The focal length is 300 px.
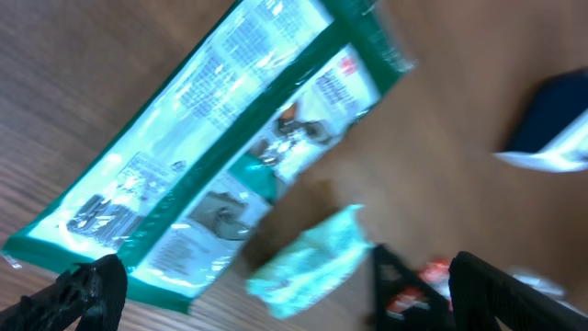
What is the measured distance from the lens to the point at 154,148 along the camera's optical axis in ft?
0.641

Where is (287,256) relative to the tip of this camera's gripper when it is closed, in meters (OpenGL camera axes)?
(-0.006, -0.050, -0.181)

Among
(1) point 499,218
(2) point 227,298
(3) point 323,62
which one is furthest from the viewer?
(1) point 499,218

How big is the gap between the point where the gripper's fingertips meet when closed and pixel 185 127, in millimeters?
141

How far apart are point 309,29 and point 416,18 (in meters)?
0.118

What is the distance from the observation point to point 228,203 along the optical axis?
234 mm

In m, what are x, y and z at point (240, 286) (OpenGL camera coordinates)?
(-0.052, -0.115, -0.283)

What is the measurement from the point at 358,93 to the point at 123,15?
17.4cm

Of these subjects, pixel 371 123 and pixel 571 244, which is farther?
pixel 571 244

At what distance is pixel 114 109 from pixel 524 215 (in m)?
0.578

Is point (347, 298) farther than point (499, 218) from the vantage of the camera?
No

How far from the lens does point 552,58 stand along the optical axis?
1.202ft

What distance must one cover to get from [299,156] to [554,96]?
32.4cm

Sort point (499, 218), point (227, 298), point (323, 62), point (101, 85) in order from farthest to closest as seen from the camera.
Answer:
point (499, 218) → point (227, 298) → point (323, 62) → point (101, 85)

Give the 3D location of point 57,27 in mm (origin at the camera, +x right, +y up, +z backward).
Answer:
(-134, 78, -166)

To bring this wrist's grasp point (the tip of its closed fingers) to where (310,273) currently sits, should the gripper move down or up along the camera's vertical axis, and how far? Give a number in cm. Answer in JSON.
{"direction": "down", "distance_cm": 6.4}

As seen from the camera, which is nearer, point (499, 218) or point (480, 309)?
point (480, 309)

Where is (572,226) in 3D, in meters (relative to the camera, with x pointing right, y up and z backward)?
(0.544, -0.118, -0.576)

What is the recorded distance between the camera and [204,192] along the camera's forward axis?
0.739 feet

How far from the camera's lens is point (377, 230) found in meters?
0.337

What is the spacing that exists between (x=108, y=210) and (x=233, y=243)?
94mm

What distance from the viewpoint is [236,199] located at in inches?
9.26

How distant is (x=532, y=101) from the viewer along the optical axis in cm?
37.1

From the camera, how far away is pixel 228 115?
211 mm

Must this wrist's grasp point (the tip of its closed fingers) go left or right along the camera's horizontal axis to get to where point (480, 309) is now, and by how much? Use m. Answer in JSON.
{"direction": "right", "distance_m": 0.049}

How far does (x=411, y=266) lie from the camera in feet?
1.283

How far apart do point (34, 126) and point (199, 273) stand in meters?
0.152
